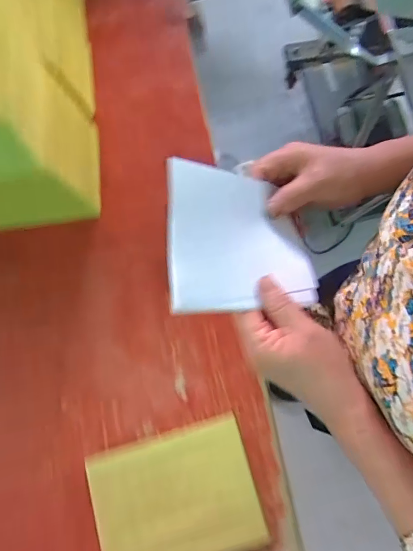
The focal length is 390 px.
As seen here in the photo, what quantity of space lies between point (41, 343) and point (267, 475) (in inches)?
11.32

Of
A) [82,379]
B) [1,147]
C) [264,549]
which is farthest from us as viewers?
[82,379]

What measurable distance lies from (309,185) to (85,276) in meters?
0.274

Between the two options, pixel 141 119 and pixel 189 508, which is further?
pixel 141 119

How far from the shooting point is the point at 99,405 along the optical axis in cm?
45.1

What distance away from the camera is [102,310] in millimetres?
467

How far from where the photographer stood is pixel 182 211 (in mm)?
300

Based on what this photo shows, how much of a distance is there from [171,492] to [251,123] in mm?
1412

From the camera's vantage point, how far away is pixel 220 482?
1.370 feet

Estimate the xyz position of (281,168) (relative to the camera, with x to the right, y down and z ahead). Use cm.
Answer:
(7.3, -10.5, 36.7)

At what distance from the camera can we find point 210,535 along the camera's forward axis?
15.97 inches

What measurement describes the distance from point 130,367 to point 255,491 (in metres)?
0.185

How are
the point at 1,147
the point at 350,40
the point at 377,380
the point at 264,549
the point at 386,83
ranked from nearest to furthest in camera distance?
the point at 377,380 < the point at 1,147 < the point at 264,549 < the point at 386,83 < the point at 350,40

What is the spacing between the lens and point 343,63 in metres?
1.265

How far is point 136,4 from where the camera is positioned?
0.532 m

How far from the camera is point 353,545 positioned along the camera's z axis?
43.09 inches

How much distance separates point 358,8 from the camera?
2.951 feet

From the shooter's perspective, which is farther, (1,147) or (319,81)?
(319,81)

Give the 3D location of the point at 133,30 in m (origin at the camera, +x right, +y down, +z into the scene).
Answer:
(-0.102, -0.345, 0.532)

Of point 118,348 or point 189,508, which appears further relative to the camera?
point 118,348

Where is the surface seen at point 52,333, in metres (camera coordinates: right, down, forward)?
(-0.174, 0.064, 0.469)

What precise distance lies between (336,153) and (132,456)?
36.8cm

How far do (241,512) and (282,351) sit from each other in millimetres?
209
